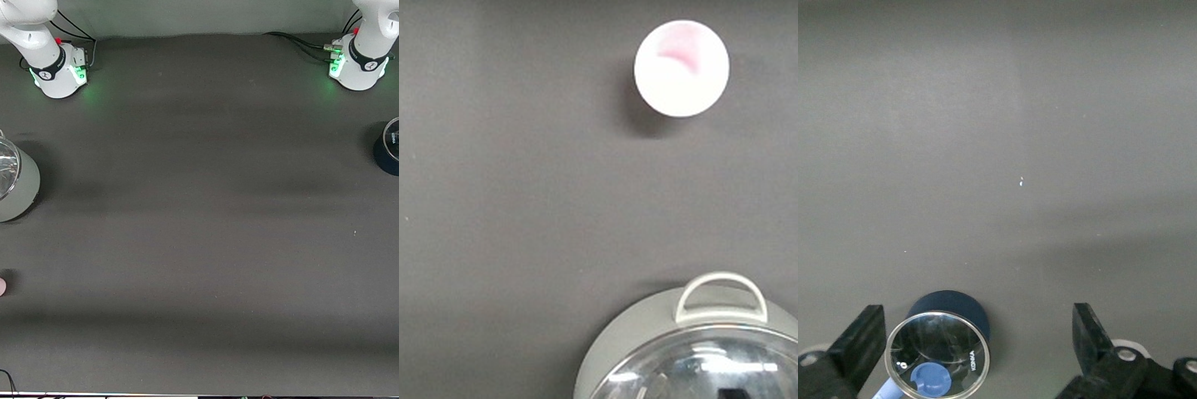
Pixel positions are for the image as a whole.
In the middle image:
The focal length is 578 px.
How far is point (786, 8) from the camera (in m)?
0.54
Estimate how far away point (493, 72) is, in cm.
55.5
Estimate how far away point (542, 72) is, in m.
0.55
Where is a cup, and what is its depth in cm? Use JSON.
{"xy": [679, 67], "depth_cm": 51.9}
